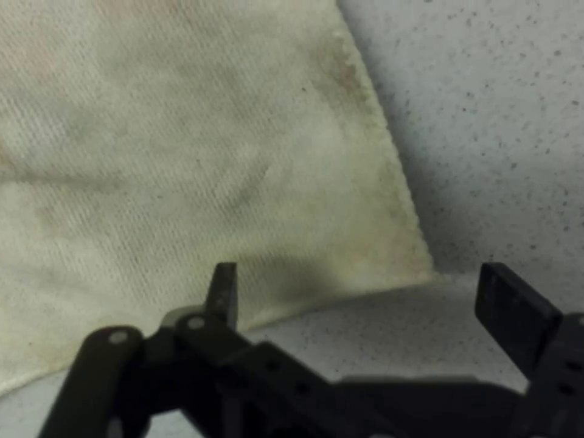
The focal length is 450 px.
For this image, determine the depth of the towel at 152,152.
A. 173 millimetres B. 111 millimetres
A
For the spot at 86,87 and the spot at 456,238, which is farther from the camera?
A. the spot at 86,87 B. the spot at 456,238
B
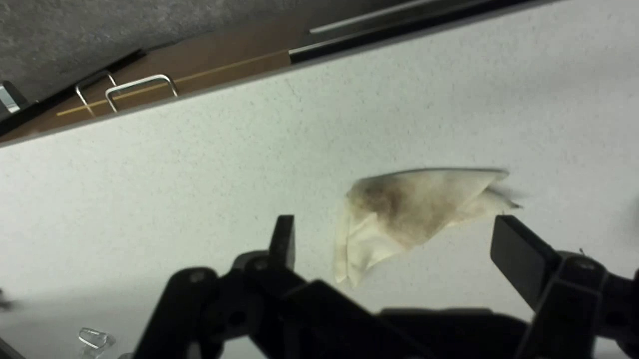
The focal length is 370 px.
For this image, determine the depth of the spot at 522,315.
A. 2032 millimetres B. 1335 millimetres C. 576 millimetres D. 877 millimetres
C
